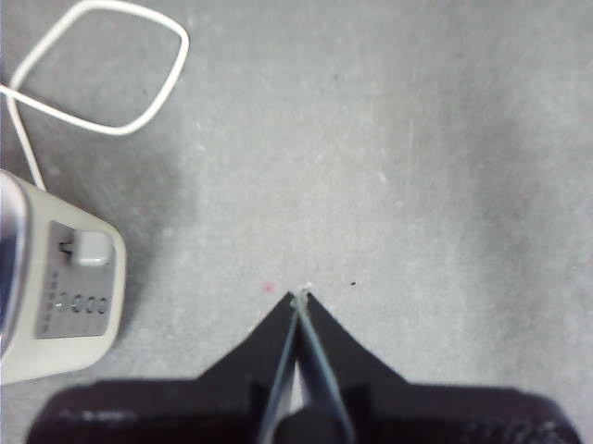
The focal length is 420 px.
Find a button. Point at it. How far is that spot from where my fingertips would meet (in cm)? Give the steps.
Where the fingertips would meet: pixel (307, 320), depth ≈ 12.3 cm
Button: pixel (90, 247), depth ≈ 31.5 cm
Ahead = object depth − fingertip depth = 31.5 − 12.3 = 19.2 cm
Right of the fingertips ≈ -16.1 cm
Down from the fingertips ≈ -0.9 cm
Distance = √(ahead² + right² + down²) = √(19.2² + (-16.1)² + (-0.9)²) = 25.1 cm
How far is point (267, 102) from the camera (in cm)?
49.4
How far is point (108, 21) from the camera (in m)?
0.52
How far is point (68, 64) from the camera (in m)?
0.51
